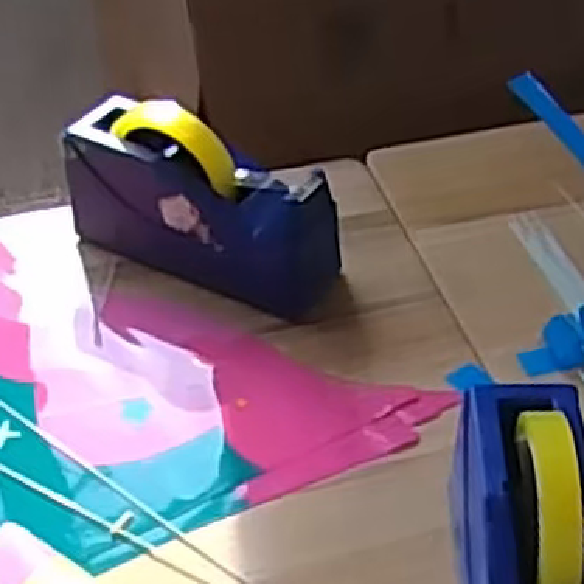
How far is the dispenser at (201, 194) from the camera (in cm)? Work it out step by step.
Edges: (61, 145), (341, 258)
Actual span ≈ 22.2 cm
Span in the image = √((341 − 61)² + (258 − 145)²) = 302 px
Focal length ≈ 1080 px
Distance from the camera = focal length × actual span ÷ span in the image = 1080 × 22.2 ÷ 302 = 79.4 cm
